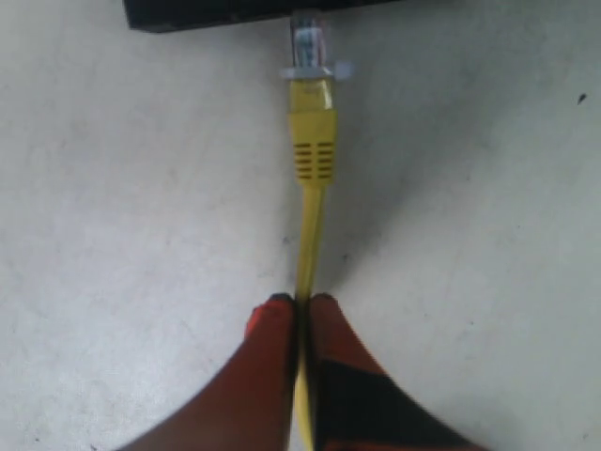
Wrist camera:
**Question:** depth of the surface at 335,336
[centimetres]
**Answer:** 9.2 centimetres

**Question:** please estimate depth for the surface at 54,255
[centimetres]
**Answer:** 12.8 centimetres

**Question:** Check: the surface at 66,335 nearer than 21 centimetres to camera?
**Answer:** yes

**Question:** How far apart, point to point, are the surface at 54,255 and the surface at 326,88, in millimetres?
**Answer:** 87 millimetres

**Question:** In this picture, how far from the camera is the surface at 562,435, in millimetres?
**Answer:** 160 millimetres

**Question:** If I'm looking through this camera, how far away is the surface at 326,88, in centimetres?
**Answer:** 10.3 centimetres

